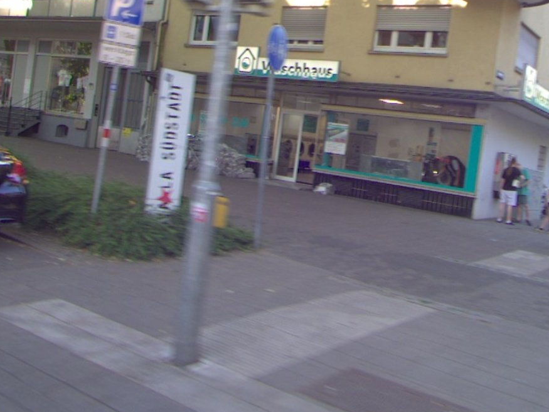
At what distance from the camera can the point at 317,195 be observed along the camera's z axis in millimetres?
17729

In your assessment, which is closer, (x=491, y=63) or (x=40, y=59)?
(x=491, y=63)

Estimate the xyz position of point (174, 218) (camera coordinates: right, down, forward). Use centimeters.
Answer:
(-120, 13, 786)

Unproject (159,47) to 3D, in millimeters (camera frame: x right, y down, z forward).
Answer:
(-4072, -5479, 22649)

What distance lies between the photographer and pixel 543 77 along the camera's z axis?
18.7 meters

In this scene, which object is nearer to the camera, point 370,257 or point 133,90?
point 370,257

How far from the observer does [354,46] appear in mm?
17862

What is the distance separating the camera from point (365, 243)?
1022cm

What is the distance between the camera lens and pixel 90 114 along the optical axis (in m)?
25.1

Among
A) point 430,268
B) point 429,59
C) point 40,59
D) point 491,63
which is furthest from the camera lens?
point 40,59

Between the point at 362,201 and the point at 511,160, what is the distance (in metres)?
4.27

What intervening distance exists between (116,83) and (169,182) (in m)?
18.6

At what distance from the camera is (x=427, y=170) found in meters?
17.8

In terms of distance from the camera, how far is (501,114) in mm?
15958

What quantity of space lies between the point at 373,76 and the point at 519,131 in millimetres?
4648

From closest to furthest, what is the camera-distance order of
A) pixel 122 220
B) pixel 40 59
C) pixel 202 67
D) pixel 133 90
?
pixel 122 220, pixel 202 67, pixel 133 90, pixel 40 59

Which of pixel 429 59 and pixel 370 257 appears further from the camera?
pixel 429 59

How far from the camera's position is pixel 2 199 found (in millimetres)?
6607

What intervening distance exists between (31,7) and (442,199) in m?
20.0

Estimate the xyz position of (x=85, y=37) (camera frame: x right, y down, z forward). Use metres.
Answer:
(-7.39, -6.45, 25.37)

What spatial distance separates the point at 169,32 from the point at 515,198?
44.8 feet

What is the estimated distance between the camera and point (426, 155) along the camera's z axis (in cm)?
2164

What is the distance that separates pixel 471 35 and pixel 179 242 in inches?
440
